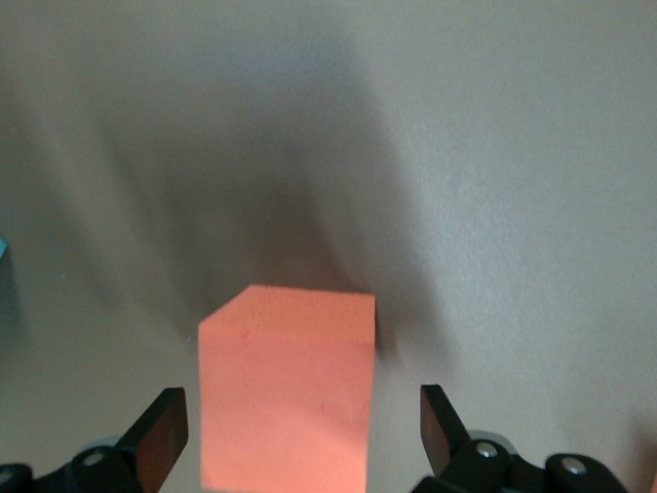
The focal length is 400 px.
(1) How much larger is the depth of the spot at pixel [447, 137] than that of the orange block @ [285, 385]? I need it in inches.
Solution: around 1.6 inches
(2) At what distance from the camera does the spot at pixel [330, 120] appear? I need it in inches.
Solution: around 6.8 inches
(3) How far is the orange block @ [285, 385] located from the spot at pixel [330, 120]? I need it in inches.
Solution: around 4.4 inches
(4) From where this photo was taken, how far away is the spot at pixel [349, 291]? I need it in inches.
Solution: around 7.2 inches
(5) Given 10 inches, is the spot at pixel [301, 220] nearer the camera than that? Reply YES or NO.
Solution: YES
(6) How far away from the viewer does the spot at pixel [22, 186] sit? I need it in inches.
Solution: around 7.6 inches
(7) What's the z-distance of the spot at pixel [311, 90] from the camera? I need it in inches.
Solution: around 6.8 inches
